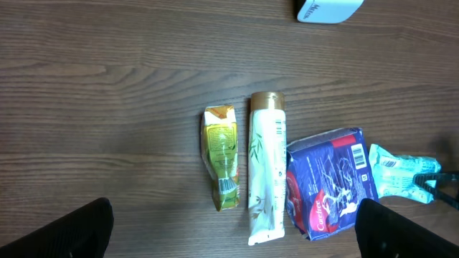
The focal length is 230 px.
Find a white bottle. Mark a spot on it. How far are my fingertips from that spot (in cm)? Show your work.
Where the fingertips would meet: at (227, 212), depth ≈ 9.5 cm
White bottle: at (267, 132), depth ≈ 30.7 cm
Forward = object depth - fingertip depth = 30.7 - 9.5 = 21.2 cm
Right of the fingertips ≈ 4.9 cm
Down from the fingertips ≈ -3.0 cm
Straight-line distance = √(forward² + right² + down²) = √(21.2² + 4.9² + (-3.0)²) = 22.0 cm
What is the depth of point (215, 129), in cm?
28.9
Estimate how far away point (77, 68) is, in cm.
31.9
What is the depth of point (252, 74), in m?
0.360
